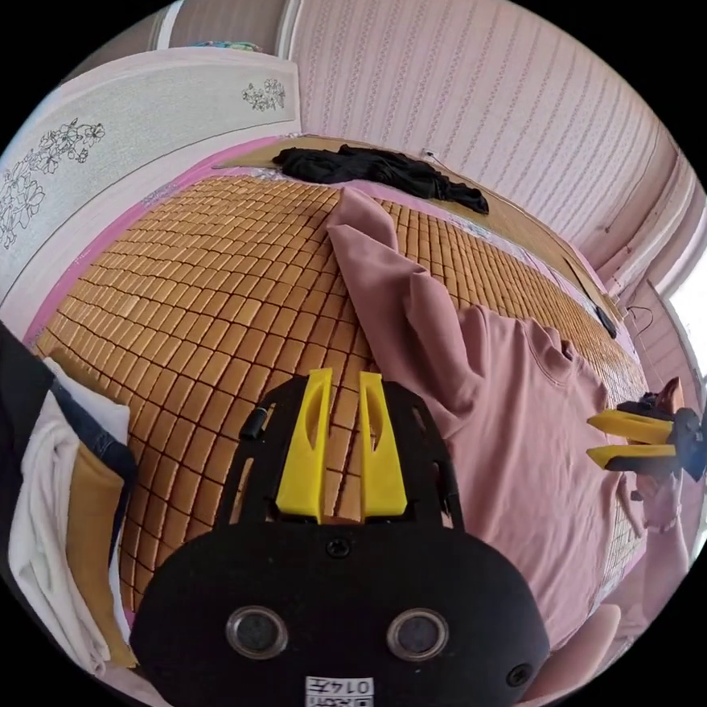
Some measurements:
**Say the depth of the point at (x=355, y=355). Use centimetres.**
It's roughly 23.0 centimetres from the lens.

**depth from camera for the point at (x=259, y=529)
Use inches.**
Estimated at 1.7 inches.

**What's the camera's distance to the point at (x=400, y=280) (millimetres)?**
Depth: 255 millimetres.

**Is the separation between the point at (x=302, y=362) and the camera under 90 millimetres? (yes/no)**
No.

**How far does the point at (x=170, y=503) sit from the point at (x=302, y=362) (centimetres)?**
Somewhere around 17.8 centimetres.

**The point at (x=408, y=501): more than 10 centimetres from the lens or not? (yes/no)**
No.

